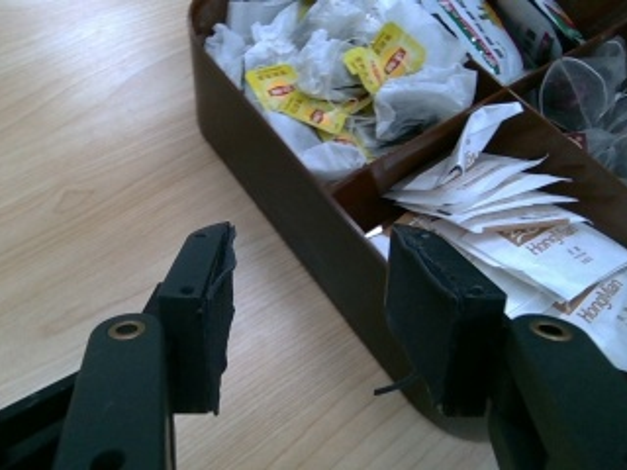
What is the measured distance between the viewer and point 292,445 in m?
0.178

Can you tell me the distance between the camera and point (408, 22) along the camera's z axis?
23.2 centimetres

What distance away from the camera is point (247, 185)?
22.2 centimetres

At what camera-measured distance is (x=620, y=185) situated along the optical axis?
0.671 ft

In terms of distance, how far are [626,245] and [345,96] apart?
0.151 m

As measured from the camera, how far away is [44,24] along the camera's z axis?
27.0 cm

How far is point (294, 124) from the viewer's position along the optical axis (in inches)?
7.86

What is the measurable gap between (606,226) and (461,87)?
96 mm

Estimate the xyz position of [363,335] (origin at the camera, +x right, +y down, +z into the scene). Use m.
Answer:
(0.023, 0.047, 0.199)

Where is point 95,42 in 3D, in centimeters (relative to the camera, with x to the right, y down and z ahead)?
(-14.5, -12.8, 26.9)

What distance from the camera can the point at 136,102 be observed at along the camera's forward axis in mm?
249

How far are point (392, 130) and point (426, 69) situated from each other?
3.5 cm

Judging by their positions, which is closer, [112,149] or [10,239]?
[10,239]

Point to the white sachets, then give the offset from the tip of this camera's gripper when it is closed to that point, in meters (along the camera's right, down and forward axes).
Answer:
[545,235], offset (0.106, -0.007, 0.089)

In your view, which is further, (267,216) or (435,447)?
(267,216)

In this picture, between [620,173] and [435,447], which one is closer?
[435,447]

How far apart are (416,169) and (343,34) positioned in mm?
82

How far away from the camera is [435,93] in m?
0.208
